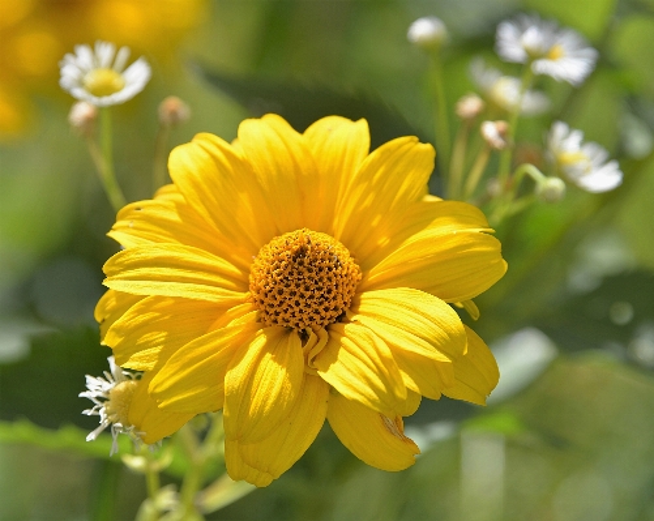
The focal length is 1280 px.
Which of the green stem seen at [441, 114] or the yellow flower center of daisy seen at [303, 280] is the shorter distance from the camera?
the yellow flower center of daisy
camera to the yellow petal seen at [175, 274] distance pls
0.193 meters
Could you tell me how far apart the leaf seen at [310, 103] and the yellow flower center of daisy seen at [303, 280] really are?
0.068 meters
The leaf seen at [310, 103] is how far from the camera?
0.259 meters
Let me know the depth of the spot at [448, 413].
0.238 meters
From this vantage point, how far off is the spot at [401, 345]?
0.187 meters
